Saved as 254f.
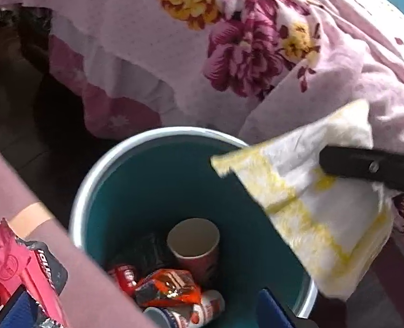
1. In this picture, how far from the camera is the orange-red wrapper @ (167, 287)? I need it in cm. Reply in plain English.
Its depth is about 32.0 cm.
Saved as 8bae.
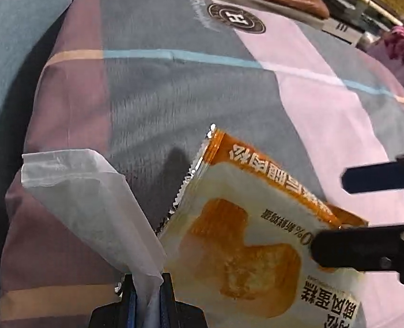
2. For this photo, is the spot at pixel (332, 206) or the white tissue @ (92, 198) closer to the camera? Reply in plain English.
Closer: the white tissue @ (92, 198)
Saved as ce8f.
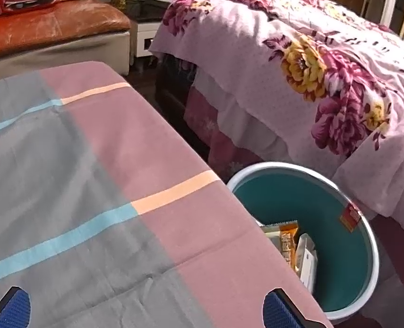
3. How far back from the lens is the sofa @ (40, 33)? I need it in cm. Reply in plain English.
89.0 cm.
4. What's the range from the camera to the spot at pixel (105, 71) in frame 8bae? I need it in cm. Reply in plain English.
Close to 21.7 cm.
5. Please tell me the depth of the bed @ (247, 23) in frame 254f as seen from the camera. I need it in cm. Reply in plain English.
Around 30.4 cm.
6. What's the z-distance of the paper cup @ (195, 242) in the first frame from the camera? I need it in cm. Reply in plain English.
About 38.2 cm from the camera.
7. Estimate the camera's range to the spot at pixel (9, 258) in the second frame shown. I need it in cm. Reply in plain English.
11.9 cm or so.
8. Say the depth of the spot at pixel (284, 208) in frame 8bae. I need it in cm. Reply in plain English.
The depth is 15.3 cm.
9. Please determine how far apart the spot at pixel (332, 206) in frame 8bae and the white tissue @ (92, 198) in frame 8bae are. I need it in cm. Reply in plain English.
About 14.2 cm.
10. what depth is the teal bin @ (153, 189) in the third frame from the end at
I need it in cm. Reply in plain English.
Depth: 34.6 cm.
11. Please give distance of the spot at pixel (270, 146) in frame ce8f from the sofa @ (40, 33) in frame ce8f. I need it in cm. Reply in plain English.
About 90.4 cm.
